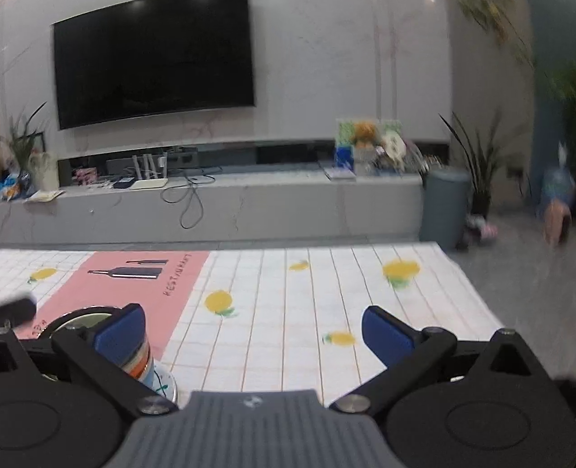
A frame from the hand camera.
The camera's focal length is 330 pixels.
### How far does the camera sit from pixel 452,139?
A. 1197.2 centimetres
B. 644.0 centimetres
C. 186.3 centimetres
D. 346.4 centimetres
C

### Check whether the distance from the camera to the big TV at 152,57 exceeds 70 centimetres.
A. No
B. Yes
B

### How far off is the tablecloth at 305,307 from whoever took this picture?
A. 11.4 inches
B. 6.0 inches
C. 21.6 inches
C

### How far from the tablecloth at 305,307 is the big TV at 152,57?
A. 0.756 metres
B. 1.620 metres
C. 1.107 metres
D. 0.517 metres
B

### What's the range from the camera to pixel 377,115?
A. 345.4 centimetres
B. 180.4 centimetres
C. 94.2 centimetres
B

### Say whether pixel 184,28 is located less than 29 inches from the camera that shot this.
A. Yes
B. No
B

